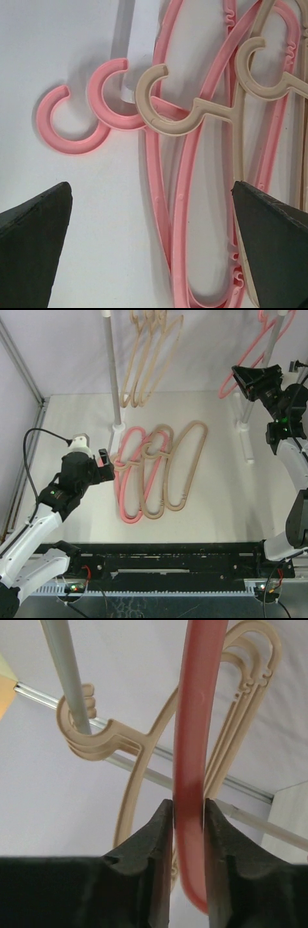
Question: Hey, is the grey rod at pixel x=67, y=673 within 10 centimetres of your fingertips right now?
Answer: No

